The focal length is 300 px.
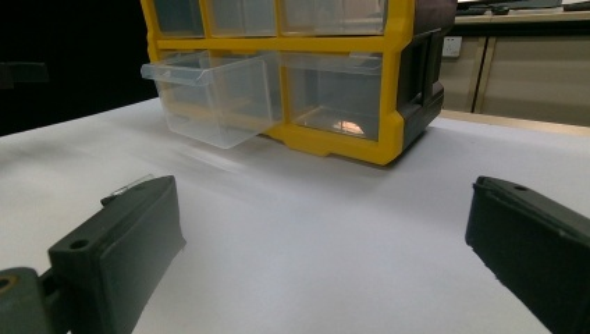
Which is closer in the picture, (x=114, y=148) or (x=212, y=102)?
(x=212, y=102)

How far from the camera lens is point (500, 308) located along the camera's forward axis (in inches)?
6.08

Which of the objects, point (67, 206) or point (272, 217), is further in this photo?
point (67, 206)

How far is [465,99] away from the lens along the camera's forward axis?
1.445 metres

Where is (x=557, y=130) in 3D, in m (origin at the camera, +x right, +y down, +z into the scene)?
(0.306, -0.043, 0.350)

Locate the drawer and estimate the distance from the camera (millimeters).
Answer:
(212, 98), 280 millimeters

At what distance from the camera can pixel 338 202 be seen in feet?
0.828

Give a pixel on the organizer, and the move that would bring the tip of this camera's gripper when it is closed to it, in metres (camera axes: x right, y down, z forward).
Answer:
(348, 84), offset (0.043, -0.085, 0.176)

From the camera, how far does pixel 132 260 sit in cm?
6.5

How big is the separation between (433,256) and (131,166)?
1.041ft

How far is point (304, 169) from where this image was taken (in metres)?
0.308

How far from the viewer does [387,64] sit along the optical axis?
0.245m

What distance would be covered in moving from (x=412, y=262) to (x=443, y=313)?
0.122ft

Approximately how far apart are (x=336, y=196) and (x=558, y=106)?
146.3 cm

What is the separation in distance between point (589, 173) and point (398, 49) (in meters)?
0.205

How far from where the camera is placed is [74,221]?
0.252 meters

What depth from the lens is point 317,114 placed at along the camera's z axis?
326 mm

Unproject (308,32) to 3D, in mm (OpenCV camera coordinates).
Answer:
(14, -132, 298)

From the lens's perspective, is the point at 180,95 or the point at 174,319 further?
the point at 180,95
